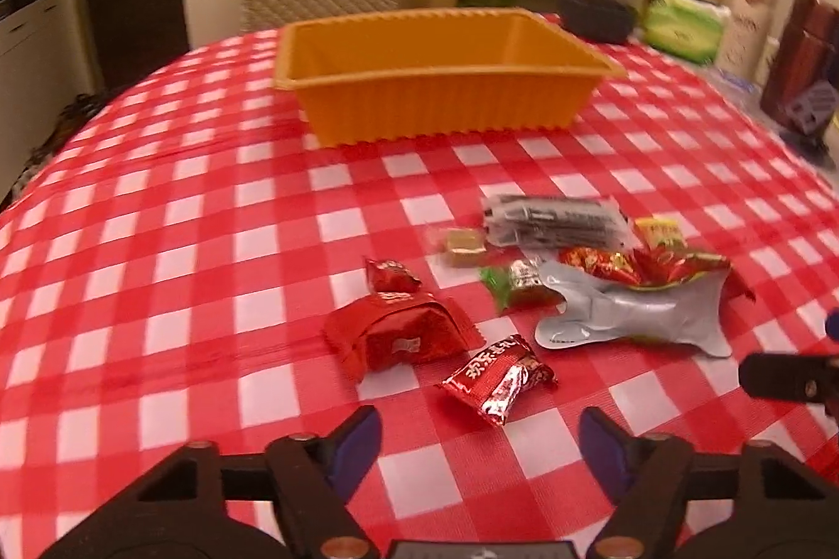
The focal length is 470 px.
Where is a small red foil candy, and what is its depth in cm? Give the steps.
Location: (497, 381)
Endpoints: (476, 354), (515, 401)
Size in the image = sqrt((515 - 476)^2 + (401 - 354)^2) = 61 px
True size: about 2.7 cm
Depth = focal length * true size / size in the image = 470 * 2.7 / 61 = 20.8 cm
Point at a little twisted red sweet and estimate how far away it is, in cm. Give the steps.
Location: (387, 274)
Endpoints: (366, 276), (417, 276)
Size in the image = 417 - 366 = 51 px
True size: about 2.5 cm
Depth = focal length * true size / size in the image = 470 * 2.5 / 51 = 23.0 cm
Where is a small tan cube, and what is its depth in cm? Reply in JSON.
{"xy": [465, 247], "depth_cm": 25.6}
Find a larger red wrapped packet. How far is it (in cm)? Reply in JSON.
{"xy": [395, 336], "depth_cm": 19.6}
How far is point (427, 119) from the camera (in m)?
0.335
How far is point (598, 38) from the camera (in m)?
0.605
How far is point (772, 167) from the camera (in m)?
0.405
